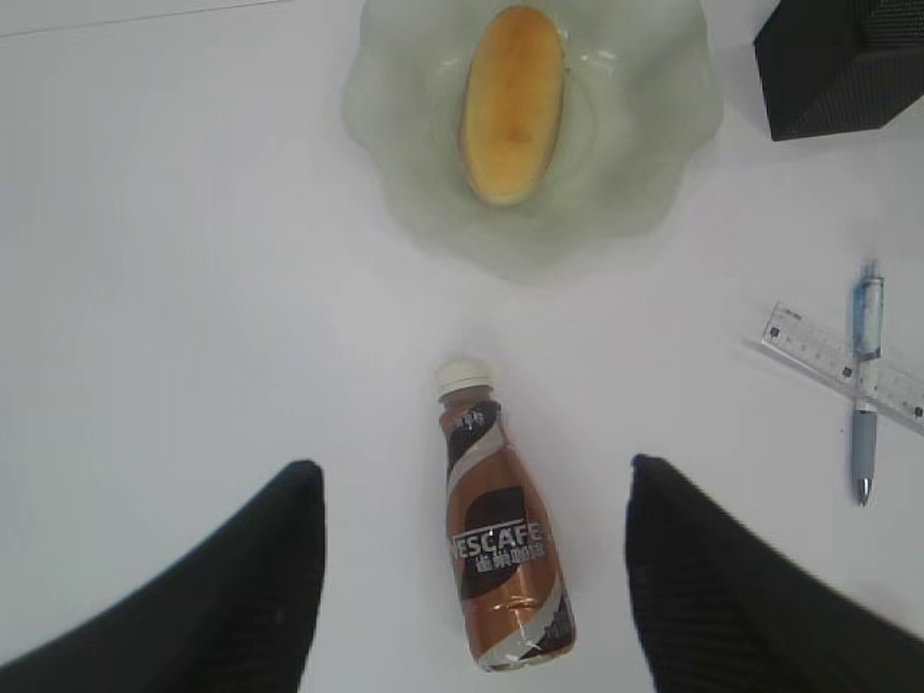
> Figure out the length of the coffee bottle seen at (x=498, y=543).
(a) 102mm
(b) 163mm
b
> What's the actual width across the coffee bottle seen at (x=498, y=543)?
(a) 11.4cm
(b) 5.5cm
b
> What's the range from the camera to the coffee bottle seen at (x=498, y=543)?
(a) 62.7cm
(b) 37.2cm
b
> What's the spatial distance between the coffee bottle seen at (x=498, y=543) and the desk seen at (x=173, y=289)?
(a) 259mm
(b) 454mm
a
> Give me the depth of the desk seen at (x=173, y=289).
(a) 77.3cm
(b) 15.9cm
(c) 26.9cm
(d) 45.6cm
d
